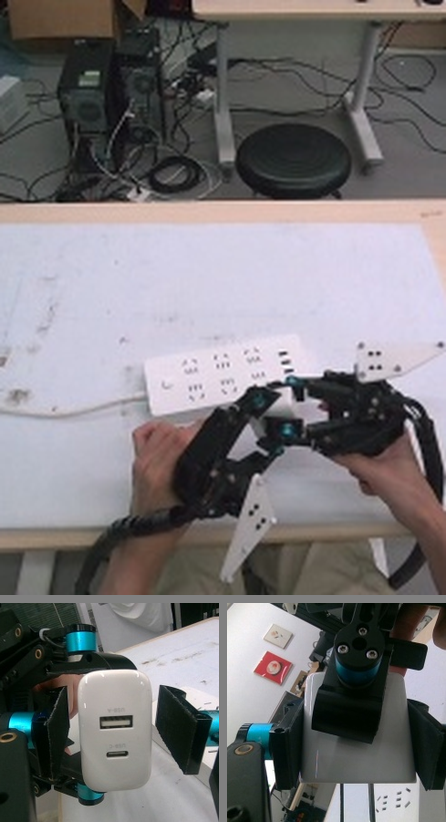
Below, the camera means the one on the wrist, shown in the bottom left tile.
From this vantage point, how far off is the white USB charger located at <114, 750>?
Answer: approximately 2.9in
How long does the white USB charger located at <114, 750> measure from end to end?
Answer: approximately 1.8in
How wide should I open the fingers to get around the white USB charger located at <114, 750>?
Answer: approximately 1.0in
